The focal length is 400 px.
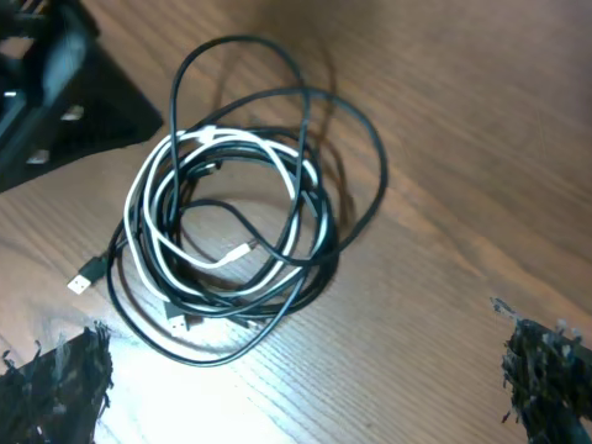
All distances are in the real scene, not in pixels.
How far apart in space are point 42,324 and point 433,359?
0.305 meters

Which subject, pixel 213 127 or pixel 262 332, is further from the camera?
pixel 213 127

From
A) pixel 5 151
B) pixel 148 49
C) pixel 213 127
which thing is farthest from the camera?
pixel 148 49

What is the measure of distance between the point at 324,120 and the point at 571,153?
0.173 meters

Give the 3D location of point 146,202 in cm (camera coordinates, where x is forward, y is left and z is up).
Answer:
(29.6, 11.1, 1.4)

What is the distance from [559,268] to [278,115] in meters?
0.226

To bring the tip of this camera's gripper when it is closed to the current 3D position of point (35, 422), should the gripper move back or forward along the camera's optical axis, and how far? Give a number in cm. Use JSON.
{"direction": "back", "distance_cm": 2.0}

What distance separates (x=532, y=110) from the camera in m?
0.279

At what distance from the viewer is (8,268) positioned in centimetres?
33.0

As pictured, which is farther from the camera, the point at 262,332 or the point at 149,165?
the point at 149,165

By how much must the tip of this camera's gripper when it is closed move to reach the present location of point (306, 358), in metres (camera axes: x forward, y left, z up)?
(0.196, -0.008, -0.065)

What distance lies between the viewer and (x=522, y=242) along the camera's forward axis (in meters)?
0.275

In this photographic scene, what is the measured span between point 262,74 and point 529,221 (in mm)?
222

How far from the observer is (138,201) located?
1.018 feet

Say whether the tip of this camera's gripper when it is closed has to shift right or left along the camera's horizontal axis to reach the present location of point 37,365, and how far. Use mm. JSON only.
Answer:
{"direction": "left", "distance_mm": 51}

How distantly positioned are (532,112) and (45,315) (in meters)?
0.403

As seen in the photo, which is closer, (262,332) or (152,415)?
(262,332)

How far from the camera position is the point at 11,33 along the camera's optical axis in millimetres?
103

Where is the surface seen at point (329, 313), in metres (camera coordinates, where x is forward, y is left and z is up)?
(0.291, -0.025, -0.067)

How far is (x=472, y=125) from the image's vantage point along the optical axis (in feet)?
0.933

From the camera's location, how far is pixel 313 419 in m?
0.288

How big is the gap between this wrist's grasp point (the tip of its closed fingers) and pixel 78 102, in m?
0.105

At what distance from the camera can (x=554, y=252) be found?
0.271 meters

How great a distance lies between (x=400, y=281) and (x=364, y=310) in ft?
0.107

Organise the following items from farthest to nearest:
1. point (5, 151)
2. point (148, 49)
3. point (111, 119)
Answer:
point (148, 49) → point (111, 119) → point (5, 151)

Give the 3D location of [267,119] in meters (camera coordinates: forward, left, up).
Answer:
(0.307, 0.022, 0.079)

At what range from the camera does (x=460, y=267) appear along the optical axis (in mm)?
280
